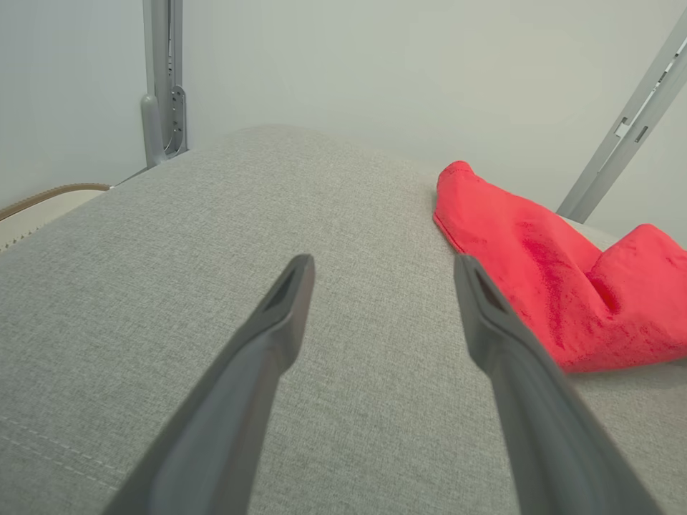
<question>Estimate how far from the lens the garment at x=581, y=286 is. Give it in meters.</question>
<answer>0.265 m</answer>
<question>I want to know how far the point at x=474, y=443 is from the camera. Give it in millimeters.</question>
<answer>204 mm</answer>
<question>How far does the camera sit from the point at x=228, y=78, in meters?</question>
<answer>0.829 m</answer>
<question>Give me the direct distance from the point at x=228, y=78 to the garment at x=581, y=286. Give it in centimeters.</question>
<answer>85.5 cm</answer>
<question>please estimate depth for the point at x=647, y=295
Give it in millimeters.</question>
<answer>262 mm</answer>
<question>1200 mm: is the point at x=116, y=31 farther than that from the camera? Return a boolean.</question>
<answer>false</answer>
